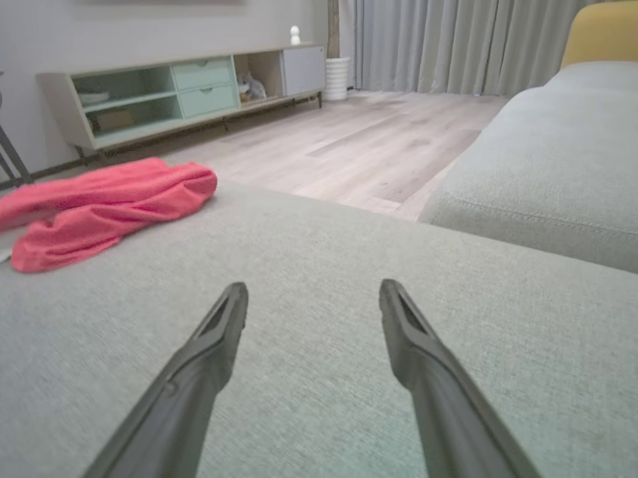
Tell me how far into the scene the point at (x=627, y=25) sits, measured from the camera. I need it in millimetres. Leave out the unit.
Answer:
1877
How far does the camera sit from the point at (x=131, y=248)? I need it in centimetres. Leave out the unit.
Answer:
30.7
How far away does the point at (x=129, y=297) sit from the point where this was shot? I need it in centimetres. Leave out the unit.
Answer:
23.9
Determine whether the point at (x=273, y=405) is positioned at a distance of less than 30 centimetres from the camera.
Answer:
Yes.
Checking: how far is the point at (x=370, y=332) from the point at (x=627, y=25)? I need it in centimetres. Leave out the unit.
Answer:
270.9
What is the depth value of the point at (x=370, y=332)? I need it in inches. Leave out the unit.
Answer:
7.6
